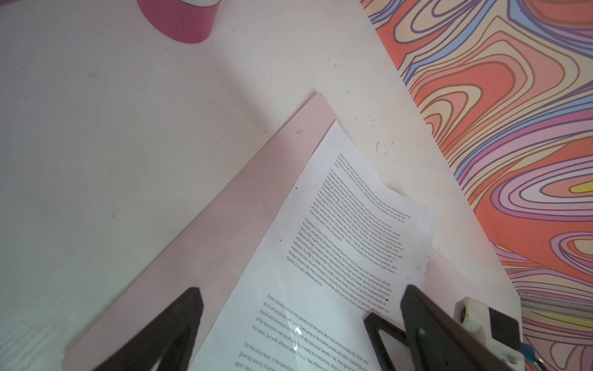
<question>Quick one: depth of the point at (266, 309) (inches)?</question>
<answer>The depth is 7.6 inches.</answer>
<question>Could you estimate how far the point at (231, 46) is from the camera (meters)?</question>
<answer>About 0.220 meters.</answer>
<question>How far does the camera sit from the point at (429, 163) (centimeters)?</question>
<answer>I'd say 46.0 centimeters.</answer>
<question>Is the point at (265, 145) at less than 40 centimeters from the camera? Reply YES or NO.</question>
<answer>YES</answer>
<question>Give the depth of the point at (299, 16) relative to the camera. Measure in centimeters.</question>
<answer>29.3 centimeters.</answer>
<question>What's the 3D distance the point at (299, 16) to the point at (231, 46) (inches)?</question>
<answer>Approximately 5.2 inches.</answer>
